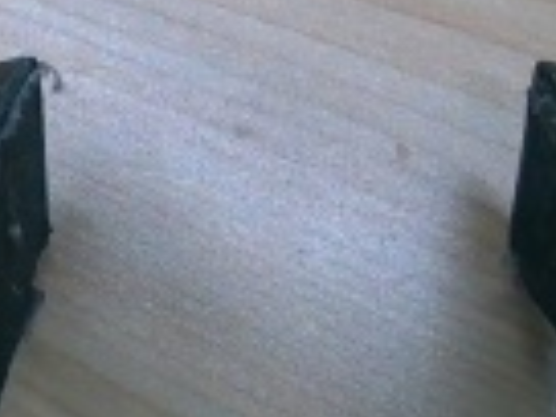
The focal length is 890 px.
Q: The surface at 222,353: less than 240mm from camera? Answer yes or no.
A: yes
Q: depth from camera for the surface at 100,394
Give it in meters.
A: ~0.101m
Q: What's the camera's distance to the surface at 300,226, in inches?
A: ~4.3in
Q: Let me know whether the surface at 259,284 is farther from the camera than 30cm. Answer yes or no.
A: no
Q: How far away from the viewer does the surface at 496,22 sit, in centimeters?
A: ~12.4cm
